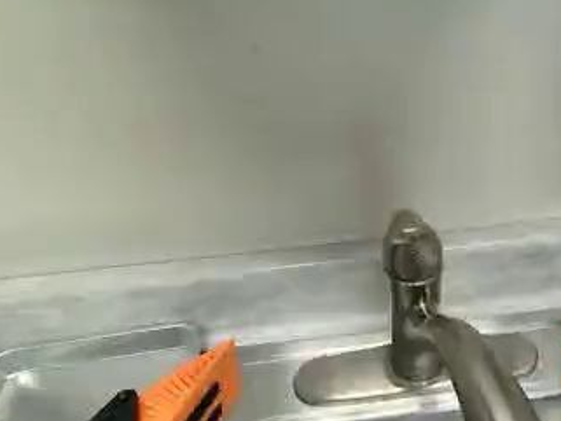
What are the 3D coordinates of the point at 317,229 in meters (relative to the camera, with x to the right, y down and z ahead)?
(0.039, 0.020, 0.447)

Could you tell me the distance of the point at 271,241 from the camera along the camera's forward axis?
46.2cm

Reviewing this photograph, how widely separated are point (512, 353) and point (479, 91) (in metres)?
0.268

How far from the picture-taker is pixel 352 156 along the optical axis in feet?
1.276

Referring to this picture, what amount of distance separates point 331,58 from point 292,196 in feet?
0.450

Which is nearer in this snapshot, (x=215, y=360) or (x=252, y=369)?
(x=215, y=360)

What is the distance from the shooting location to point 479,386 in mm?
187

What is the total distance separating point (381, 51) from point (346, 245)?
0.660ft

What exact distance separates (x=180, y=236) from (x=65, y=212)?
3.93 inches

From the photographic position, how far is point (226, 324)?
502 millimetres

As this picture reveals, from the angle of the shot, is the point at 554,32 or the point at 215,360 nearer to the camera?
the point at 215,360

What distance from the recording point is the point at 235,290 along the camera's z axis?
47.4 centimetres

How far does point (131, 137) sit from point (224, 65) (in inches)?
4.17

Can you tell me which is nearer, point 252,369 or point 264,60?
point 264,60

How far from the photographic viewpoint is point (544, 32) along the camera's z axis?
29.9 centimetres

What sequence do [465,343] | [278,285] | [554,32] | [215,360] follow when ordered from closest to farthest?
1. [215,360]
2. [465,343]
3. [554,32]
4. [278,285]

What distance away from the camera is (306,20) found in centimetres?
32.5

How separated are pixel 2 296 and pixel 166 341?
0.163m

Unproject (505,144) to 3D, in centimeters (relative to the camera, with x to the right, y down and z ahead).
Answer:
(20.8, -6.5, 36.1)

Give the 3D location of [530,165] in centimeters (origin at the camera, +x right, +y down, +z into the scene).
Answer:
(24.2, -4.8, 37.1)

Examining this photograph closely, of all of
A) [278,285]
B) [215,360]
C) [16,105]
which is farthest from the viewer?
[278,285]

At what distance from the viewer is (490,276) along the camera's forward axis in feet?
1.400

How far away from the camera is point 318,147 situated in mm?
388
